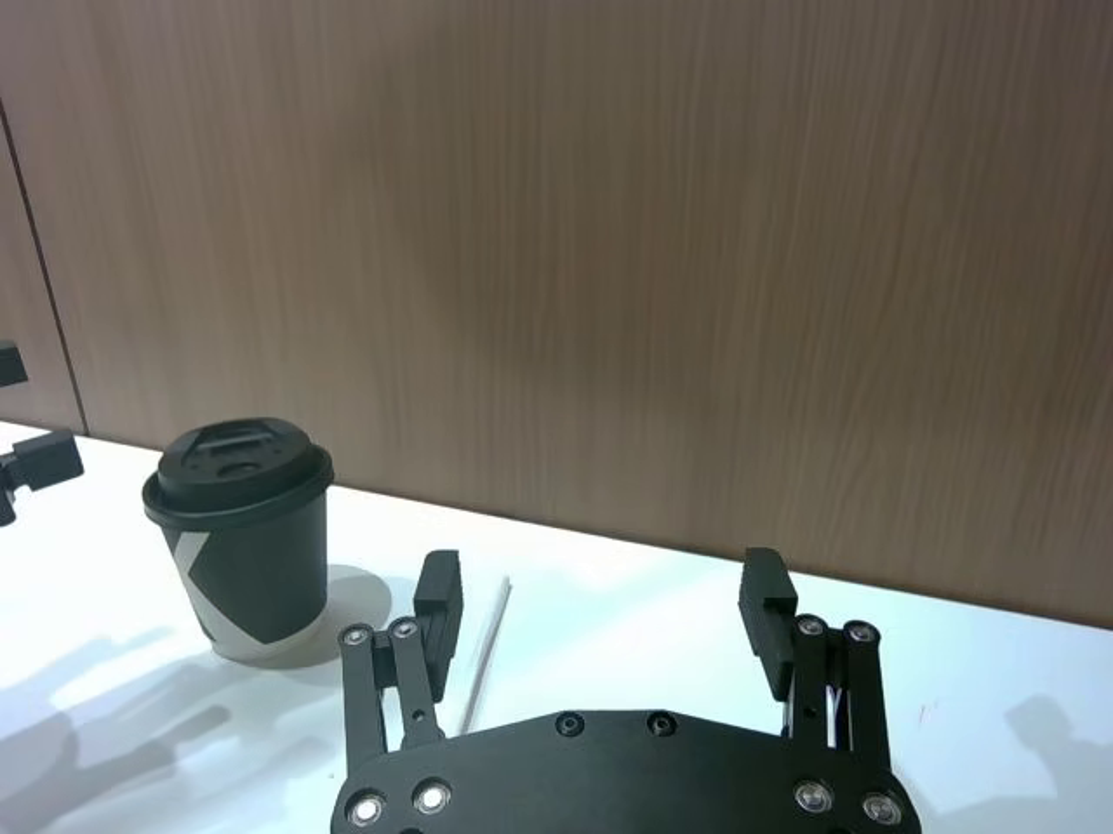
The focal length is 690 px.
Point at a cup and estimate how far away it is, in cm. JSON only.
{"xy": [233, 496], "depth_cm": 31.2}
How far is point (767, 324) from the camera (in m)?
0.386
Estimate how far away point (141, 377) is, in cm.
57.2
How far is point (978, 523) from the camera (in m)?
0.386
